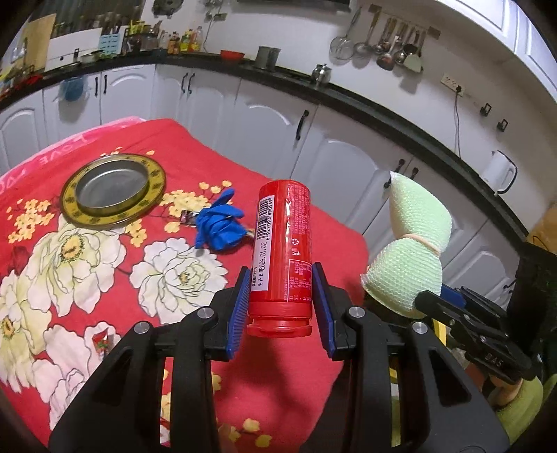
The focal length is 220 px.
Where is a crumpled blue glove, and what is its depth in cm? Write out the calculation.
Position in the image: (218, 227)
Endpoints: (196, 232), (243, 212)
Apparent span = sqrt((243 - 196)**2 + (232 - 212)**2) = 51 px
Physical span ~ 6.4 cm
Depth = focal length * physical span / apparent span = 220 * 6.4 / 51 = 27.6 cm
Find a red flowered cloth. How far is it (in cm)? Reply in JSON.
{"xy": [104, 265], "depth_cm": 18.5}
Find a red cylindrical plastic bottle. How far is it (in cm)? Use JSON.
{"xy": [283, 251], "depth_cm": 11.0}
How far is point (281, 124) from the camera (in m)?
0.818
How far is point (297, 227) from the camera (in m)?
0.118
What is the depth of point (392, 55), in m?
0.798
